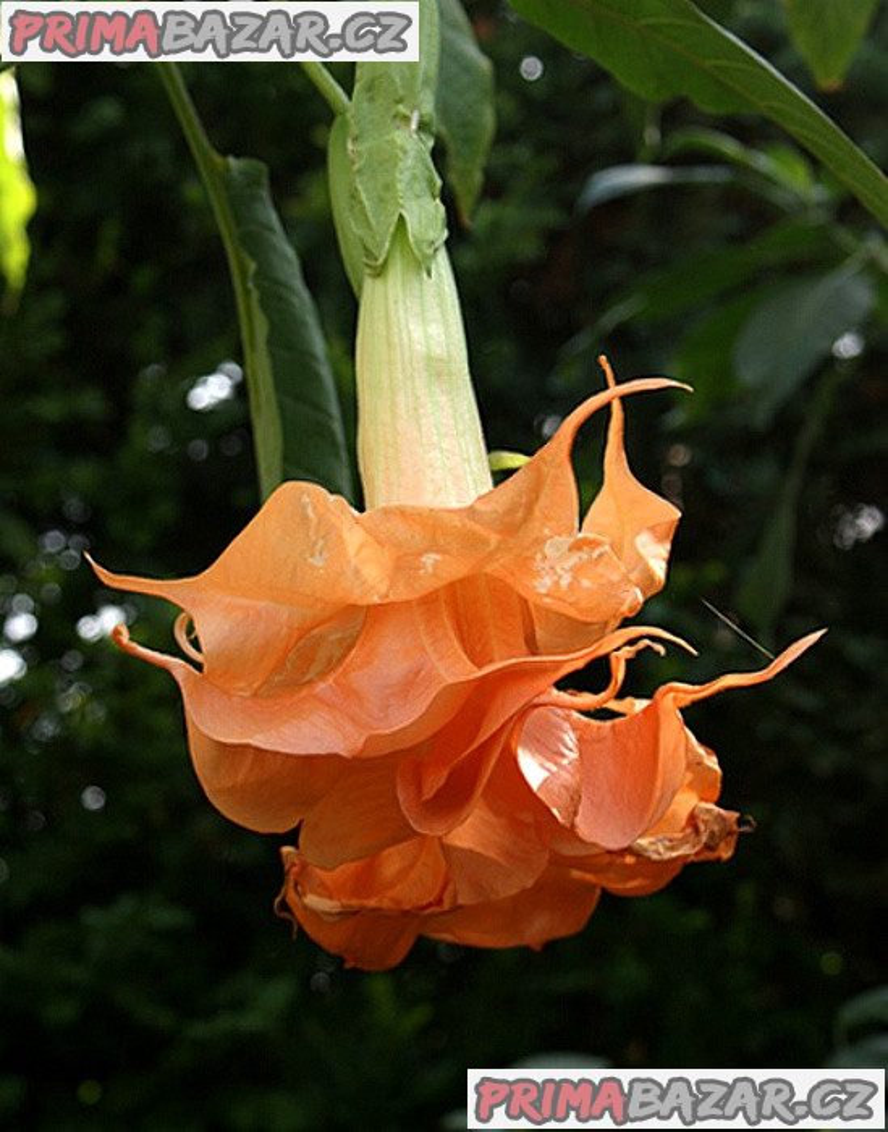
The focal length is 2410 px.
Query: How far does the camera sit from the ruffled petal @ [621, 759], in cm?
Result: 64.1 centimetres
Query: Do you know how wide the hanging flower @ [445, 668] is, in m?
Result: 0.170 metres
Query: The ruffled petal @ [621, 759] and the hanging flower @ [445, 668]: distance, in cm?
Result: 7.2 centimetres
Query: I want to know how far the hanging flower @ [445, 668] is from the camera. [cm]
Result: 59.4 centimetres
